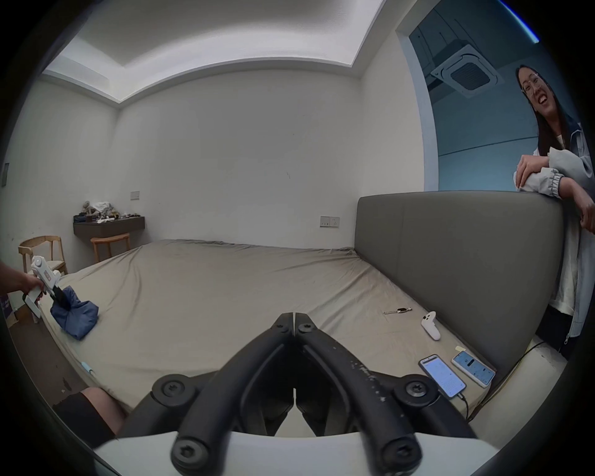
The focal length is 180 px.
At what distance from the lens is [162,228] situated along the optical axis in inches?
59.41

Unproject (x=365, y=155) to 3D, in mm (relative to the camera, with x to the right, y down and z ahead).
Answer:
(619, -760, 1419)

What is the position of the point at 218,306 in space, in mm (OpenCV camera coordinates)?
(-305, 260, 597)

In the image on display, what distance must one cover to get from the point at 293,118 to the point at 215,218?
1.18m

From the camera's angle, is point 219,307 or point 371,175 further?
point 371,175

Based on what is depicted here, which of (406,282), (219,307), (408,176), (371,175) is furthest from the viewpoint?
(371,175)

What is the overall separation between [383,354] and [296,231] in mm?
1270

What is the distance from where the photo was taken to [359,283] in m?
0.88

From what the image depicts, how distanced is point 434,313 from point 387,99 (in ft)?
4.53

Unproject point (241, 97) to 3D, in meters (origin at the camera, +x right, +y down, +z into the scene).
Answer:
(-0.551, -1.383, 1.303)

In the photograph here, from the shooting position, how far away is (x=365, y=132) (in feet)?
4.50

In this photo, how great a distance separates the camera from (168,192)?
1446 mm

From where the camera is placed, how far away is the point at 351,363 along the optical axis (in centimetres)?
5.8

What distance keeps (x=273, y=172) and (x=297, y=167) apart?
218mm

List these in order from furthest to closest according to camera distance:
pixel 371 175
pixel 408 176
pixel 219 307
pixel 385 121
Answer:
pixel 371 175 → pixel 385 121 → pixel 408 176 → pixel 219 307

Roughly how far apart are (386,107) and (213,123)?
1.53 meters

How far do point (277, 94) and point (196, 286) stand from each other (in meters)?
1.74

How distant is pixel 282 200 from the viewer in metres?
1.52

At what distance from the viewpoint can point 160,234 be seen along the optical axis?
152.1 centimetres

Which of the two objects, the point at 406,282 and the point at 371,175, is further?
the point at 371,175

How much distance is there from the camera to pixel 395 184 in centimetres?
98.0

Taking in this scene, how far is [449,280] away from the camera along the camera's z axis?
0.47 meters

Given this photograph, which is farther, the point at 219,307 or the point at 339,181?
the point at 339,181
